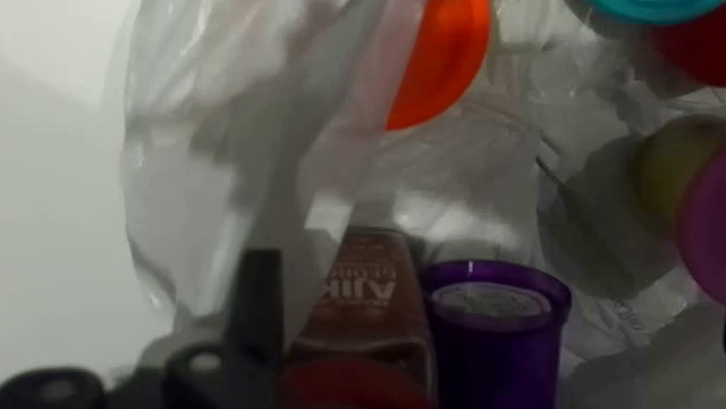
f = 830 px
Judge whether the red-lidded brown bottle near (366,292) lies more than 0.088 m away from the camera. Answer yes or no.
yes
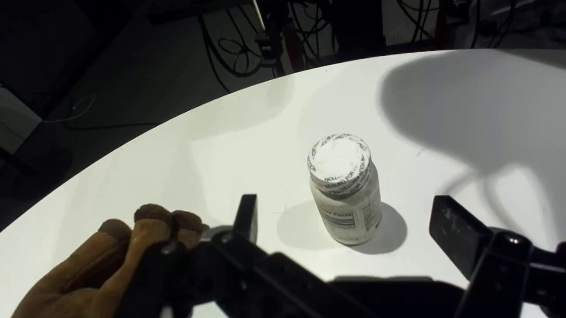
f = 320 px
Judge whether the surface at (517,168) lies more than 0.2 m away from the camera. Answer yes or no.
yes
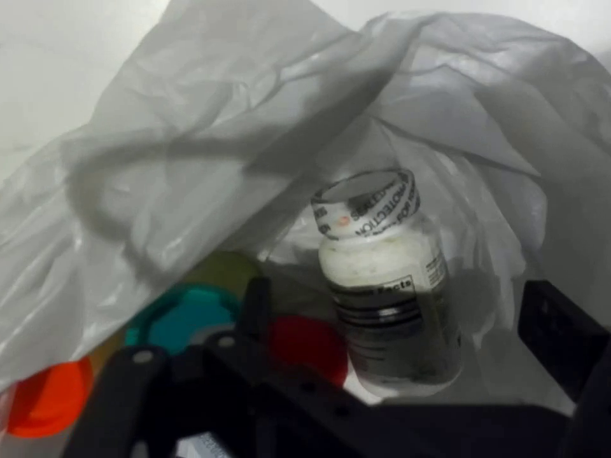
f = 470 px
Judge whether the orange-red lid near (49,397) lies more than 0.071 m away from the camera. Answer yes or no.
yes
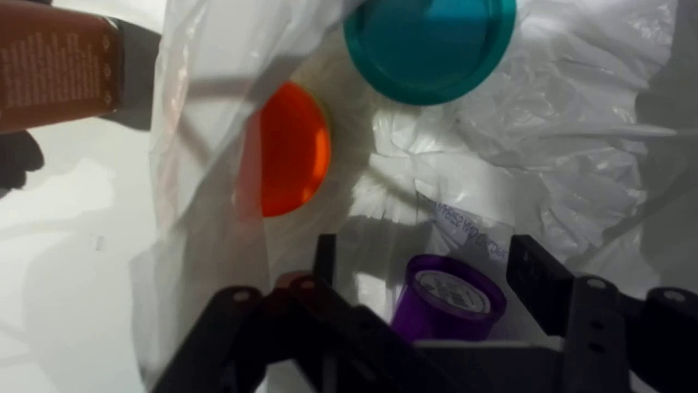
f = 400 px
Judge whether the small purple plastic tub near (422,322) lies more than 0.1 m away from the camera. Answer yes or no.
yes
